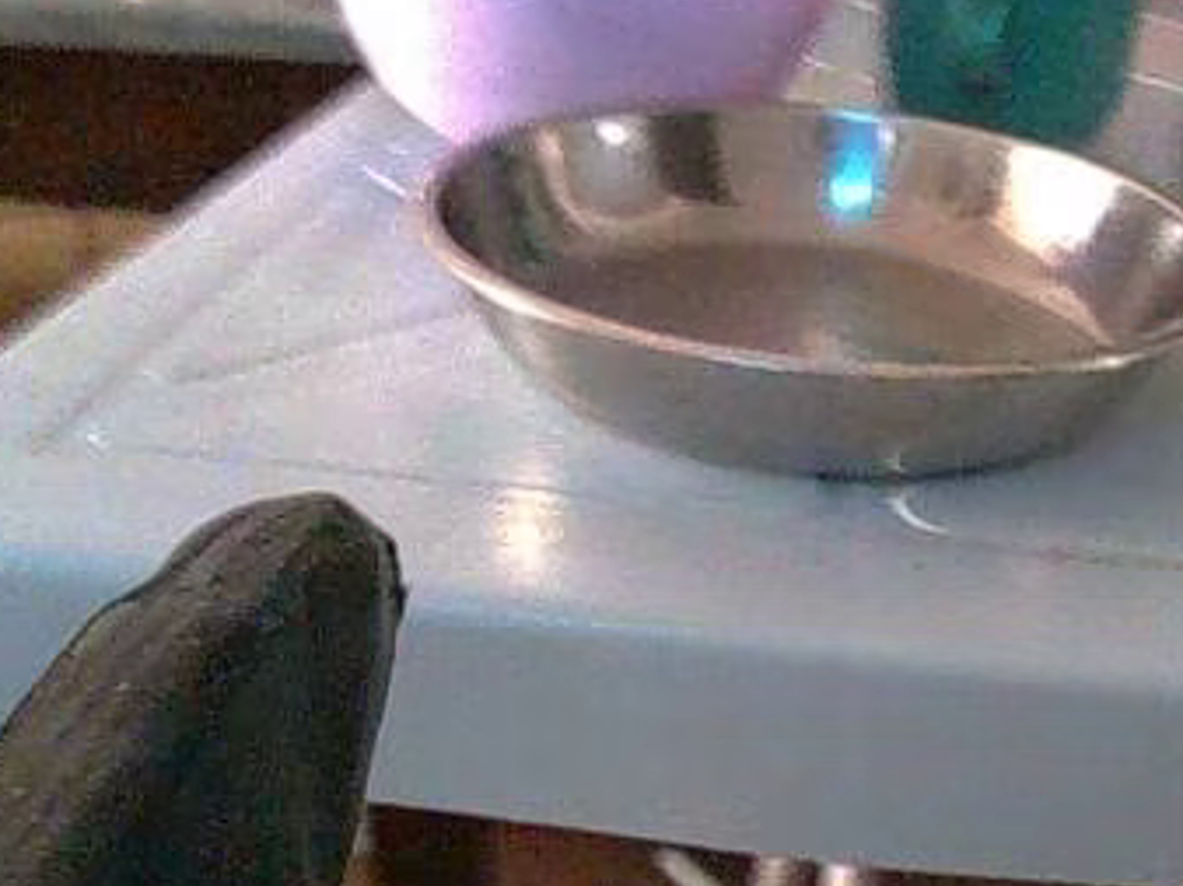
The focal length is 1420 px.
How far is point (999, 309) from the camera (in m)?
0.292
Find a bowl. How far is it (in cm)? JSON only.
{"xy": [505, 8], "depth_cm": 32.1}
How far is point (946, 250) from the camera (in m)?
0.314
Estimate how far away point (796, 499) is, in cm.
23.0
